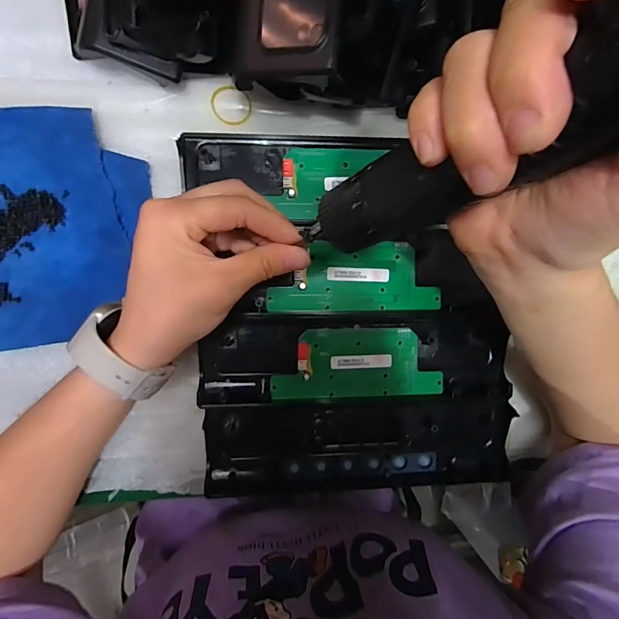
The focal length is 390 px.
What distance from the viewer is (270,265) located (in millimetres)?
227

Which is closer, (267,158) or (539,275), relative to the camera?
(539,275)

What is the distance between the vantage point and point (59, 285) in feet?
0.957

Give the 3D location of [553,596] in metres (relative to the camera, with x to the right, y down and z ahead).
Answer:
(0.142, 0.168, 0.230)

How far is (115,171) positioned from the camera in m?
0.288

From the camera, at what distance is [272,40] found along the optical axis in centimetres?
21.5

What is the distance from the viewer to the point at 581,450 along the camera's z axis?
27.6 centimetres

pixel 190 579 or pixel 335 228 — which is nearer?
pixel 335 228

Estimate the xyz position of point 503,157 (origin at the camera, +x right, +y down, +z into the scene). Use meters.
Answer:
(0.059, -0.046, 0.120)

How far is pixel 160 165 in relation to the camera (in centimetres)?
29.9

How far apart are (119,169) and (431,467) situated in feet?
1.110

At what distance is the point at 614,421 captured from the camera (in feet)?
0.815

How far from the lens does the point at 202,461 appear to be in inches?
12.42

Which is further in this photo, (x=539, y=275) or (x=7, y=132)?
(x=7, y=132)

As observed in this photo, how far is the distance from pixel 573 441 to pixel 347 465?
0.169 m

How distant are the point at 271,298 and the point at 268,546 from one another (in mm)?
183

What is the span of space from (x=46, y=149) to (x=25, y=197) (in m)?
0.038

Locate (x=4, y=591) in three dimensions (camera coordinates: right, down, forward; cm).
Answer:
(-19.1, 17.7, 24.7)

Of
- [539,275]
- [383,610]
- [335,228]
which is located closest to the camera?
[539,275]

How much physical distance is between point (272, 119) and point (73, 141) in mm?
144

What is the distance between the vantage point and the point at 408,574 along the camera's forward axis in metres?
0.245

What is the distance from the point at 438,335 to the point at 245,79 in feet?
0.773

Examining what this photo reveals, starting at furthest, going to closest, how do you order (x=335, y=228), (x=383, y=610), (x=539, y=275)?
1. (x=383, y=610)
2. (x=335, y=228)
3. (x=539, y=275)
